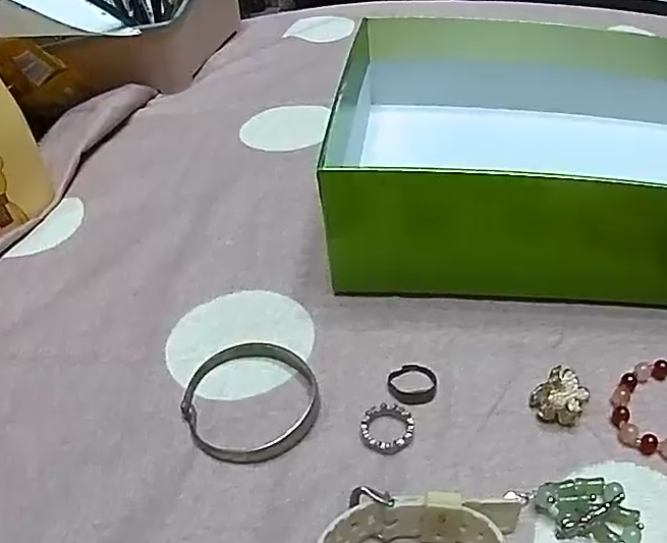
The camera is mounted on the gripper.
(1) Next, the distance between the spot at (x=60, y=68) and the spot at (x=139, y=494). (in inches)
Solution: Just about 14.8 in.
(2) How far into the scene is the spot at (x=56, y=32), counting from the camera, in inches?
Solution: Around 16.9 in.
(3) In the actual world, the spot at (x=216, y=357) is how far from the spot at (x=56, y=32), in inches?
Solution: Around 12.4 in.
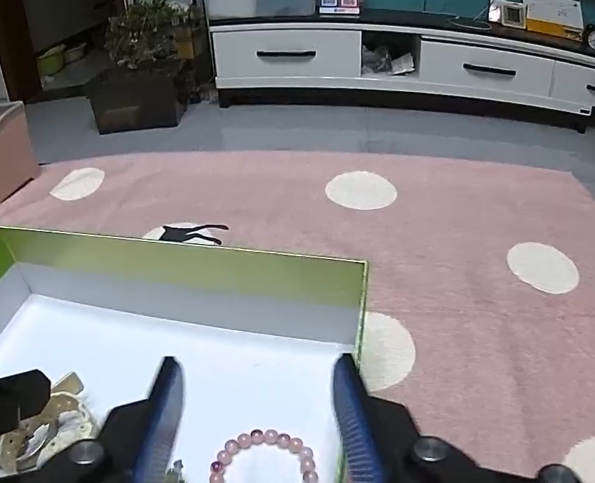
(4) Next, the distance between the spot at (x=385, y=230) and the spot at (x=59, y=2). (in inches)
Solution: Just about 132.7 in.
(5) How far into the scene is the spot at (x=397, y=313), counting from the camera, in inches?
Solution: Around 12.2 in.
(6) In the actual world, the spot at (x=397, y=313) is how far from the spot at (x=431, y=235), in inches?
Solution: Around 4.1 in.
